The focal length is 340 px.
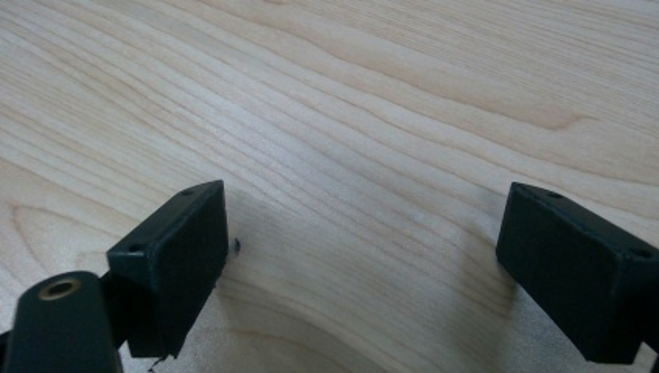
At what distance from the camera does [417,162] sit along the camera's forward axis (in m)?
0.118

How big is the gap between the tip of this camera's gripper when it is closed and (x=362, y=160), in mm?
19

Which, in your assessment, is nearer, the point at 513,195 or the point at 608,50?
the point at 513,195

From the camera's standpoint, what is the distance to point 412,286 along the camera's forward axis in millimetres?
100

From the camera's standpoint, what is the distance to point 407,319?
3.77 inches

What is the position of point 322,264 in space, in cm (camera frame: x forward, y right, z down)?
(10.2, -0.2, 2.4)

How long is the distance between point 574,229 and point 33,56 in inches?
7.90

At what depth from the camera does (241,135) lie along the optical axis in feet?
0.404

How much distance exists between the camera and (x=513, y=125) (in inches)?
4.94

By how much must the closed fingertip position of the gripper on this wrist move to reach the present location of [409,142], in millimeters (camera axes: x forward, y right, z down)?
(10, 20, -25)

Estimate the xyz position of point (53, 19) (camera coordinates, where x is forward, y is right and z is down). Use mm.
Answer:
(153, -125, -77)

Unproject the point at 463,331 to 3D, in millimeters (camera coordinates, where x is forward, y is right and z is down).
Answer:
(94, 38, 41)

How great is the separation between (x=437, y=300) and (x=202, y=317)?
6.8 centimetres

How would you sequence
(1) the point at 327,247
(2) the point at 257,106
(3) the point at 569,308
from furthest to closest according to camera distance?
(2) the point at 257,106 → (1) the point at 327,247 → (3) the point at 569,308

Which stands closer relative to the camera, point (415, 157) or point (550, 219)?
point (550, 219)

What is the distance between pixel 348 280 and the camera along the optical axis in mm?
100

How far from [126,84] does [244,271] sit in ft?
0.305

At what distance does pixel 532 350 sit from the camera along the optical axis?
0.092m

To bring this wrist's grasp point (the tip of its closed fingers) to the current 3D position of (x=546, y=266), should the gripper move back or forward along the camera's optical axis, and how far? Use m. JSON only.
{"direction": "back", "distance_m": 0.038}

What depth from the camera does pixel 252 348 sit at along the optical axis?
0.304 ft

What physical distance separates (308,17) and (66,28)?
109 millimetres

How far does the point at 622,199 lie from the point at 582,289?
6.9 cm

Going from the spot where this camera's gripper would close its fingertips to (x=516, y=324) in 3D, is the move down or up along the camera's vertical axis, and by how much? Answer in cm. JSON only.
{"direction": "down", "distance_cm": 3.1}

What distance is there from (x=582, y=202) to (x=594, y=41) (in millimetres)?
83

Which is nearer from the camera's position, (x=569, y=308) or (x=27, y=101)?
(x=569, y=308)

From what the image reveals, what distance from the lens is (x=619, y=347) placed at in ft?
0.204

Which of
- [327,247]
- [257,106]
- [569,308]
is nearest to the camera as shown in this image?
[569,308]
